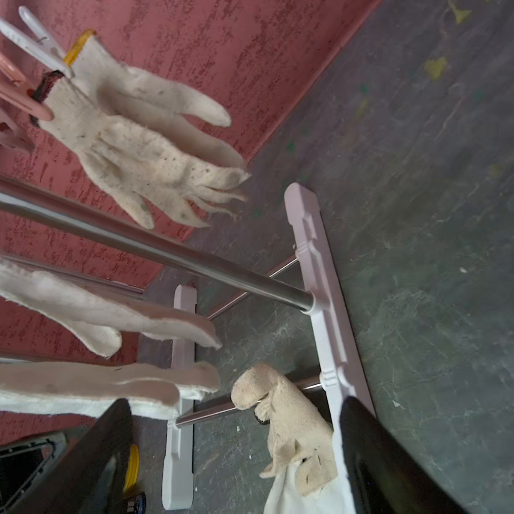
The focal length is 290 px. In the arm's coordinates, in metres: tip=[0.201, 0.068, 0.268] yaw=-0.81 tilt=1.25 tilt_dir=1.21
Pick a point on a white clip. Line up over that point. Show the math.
White clip: at (63, 67)
Going straight down, the gripper lands at: (498, 435)
Error right in the image ≈ -0.109 m
Error up in the image ≈ 0.248 m
Image right, in the arm's axes = (cos(yaw), sin(yaw)) = (cos(-0.81), sin(-0.81)) = (0.689, -0.724)
Image up, in the arm's axes = (-sin(yaw), cos(yaw)) = (0.724, 0.689)
Move = error right × image right + error up × image up = -0.109 × (0.689, -0.724) + 0.248 × (0.724, 0.689) = (0.104, 0.250) m
New position = tip + move = (0.201, 0.068) + (0.104, 0.250) = (0.305, 0.318) m
Length of the move = √(0.104² + 0.250²) = 0.271 m
Lined up before moving (within 0.02 m)? 0.271 ≥ 0.02, so no
